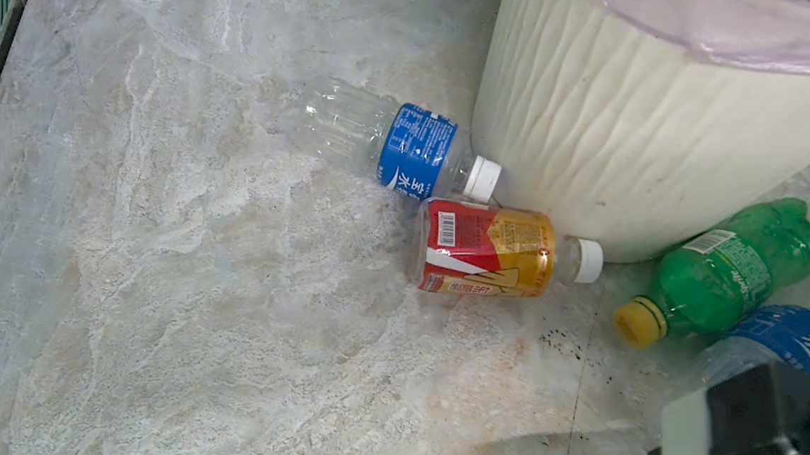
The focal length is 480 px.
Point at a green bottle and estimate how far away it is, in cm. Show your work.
Location: (724, 275)
Edge pixels: (630, 338), (807, 215)
Size in pixels = √((807 − 630)² + (338 − 215)²) = 216 px
Real size ≈ 15.7 cm
Depth = focal length × real size / size in pixels = 480 × 15.7 / 216 = 34.9 cm
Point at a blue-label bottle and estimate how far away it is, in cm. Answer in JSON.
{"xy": [417, 153], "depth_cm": 35.4}
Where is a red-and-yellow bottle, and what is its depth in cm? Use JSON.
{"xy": [490, 258], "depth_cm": 32.5}
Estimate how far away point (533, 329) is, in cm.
36.4
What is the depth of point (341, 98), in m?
0.45
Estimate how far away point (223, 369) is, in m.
0.34
